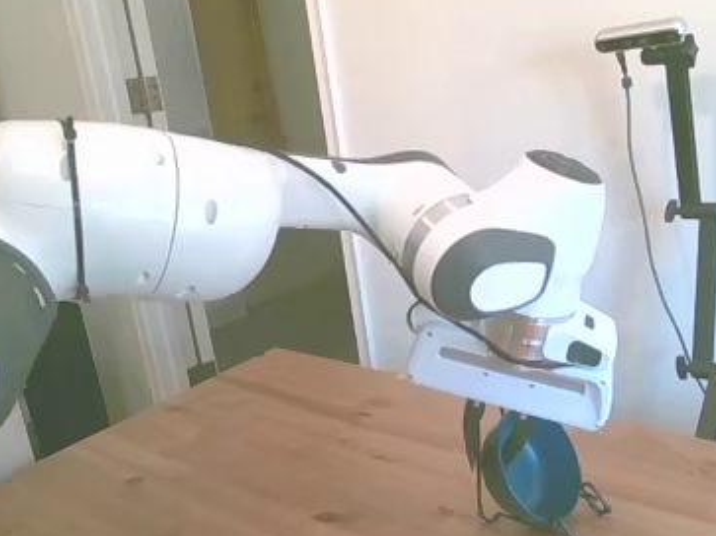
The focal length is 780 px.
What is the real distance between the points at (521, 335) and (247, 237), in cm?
29.7
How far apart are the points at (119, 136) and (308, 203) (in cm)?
19.9
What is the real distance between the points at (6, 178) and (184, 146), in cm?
10.1
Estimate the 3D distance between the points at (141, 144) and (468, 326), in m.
0.38
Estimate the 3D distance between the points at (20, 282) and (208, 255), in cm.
10.8
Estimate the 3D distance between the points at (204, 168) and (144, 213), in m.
0.05
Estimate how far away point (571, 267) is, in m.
0.65
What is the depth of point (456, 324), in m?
0.73
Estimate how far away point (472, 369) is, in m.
0.74
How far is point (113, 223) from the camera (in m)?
0.43
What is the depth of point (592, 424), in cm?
73.4
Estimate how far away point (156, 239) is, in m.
0.45
